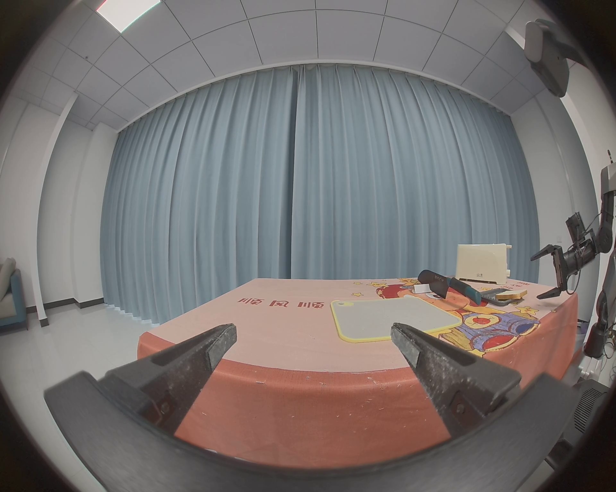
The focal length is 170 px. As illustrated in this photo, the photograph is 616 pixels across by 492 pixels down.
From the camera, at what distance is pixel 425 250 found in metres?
1.069

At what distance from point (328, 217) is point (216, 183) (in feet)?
3.112

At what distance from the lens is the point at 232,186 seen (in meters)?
1.218

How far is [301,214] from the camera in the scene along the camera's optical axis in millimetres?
1163

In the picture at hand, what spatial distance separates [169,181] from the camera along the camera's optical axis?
49.09 inches

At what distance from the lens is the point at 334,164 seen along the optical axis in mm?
1155

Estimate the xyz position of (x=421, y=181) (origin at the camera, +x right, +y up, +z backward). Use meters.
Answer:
(0.872, 0.489, -1.080)

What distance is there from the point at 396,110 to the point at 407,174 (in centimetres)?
61.2

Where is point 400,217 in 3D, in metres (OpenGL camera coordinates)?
(0.678, 0.206, -1.107)

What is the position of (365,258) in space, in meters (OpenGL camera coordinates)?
(0.402, -0.093, -1.121)

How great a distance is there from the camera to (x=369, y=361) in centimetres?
18.0

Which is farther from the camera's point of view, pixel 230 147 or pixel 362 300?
pixel 230 147

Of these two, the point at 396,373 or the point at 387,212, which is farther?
the point at 387,212

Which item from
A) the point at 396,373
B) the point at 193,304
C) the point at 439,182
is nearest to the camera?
the point at 396,373

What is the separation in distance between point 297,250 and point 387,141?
3.661 ft

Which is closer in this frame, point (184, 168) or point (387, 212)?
point (387, 212)

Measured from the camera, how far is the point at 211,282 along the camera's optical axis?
1.198m

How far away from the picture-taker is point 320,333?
26.3 centimetres

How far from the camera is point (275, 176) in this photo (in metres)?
1.191

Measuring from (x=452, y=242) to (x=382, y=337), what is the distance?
1308 millimetres

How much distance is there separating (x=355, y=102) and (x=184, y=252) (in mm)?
1942

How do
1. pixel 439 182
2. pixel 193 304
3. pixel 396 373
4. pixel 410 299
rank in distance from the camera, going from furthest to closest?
1. pixel 193 304
2. pixel 439 182
3. pixel 410 299
4. pixel 396 373

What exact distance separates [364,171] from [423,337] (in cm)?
127.3
